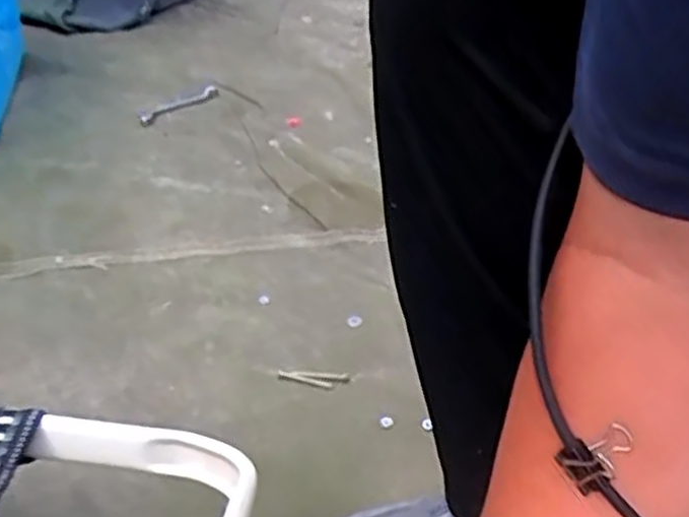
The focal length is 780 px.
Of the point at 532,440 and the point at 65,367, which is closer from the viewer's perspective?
the point at 532,440

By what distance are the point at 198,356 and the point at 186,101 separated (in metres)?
0.507

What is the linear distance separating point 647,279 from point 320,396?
0.459m

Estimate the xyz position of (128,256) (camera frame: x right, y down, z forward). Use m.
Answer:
(-0.225, -0.001, 0.853)

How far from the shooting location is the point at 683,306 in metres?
0.272

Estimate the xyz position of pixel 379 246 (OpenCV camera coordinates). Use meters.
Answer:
(0.041, -0.013, 0.903)

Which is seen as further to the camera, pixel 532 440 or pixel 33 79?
pixel 33 79

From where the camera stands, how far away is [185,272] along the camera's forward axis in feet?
2.786

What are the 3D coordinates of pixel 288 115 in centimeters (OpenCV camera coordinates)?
(-7.7, -20.2, 113.2)

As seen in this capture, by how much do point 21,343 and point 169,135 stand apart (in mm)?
413

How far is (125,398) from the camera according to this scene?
0.707 meters

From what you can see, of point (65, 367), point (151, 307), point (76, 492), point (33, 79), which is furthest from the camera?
point (33, 79)

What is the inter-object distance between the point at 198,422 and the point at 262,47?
0.764 m

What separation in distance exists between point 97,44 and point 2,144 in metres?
0.336

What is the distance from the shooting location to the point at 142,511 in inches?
23.89

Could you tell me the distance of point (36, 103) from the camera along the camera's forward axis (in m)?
1.108

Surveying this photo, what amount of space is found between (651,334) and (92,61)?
1.152m

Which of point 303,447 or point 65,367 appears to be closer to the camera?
point 303,447

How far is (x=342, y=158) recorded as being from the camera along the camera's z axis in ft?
3.459

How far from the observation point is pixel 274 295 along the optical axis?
80.7 centimetres

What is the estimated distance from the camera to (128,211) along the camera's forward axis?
2.990 ft

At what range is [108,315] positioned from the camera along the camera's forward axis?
2.605 ft

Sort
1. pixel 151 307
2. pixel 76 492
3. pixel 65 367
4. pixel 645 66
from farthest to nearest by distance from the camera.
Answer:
1. pixel 151 307
2. pixel 65 367
3. pixel 76 492
4. pixel 645 66
